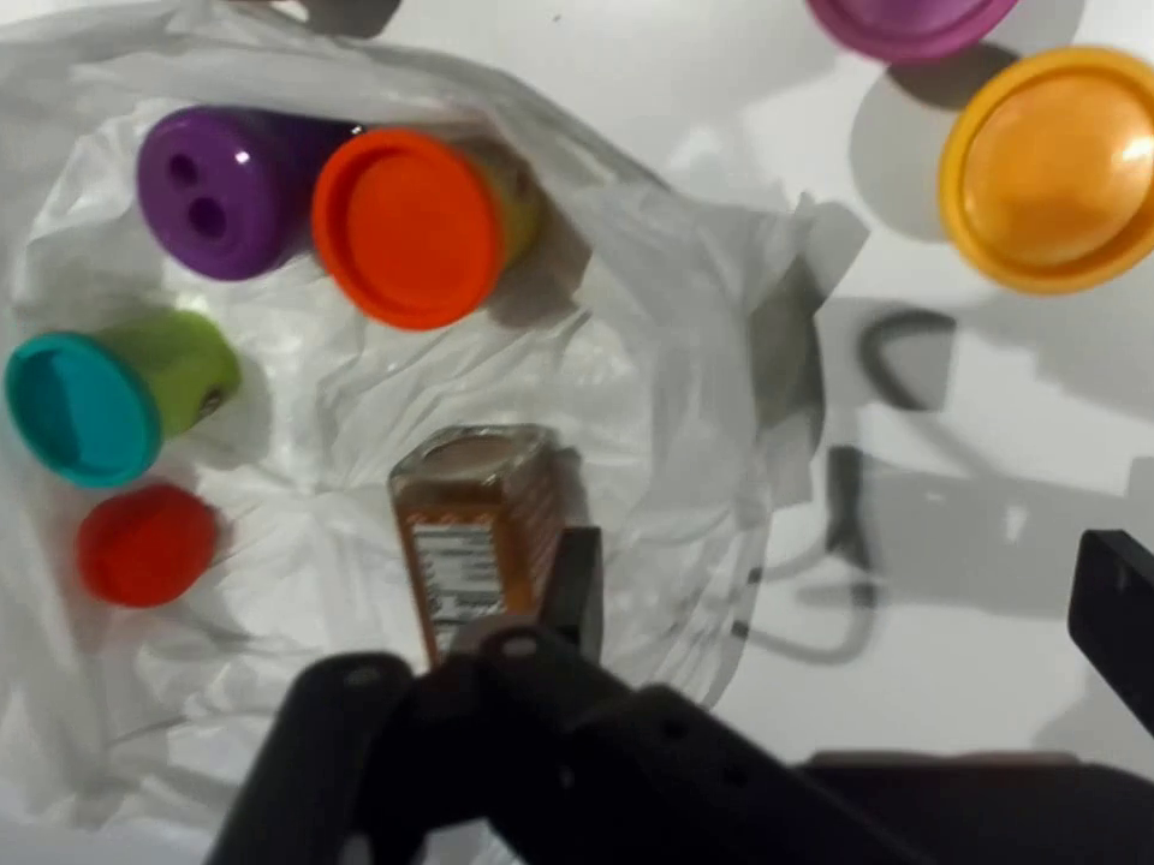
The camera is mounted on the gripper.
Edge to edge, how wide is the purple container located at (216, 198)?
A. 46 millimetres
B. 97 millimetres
A
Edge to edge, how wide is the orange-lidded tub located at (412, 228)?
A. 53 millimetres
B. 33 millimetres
A
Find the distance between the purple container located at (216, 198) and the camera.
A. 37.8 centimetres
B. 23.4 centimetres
B
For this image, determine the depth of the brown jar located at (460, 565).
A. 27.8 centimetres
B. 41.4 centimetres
A
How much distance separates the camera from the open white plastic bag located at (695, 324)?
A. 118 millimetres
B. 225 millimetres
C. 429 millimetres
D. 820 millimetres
B
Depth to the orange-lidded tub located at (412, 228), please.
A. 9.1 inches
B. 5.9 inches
A
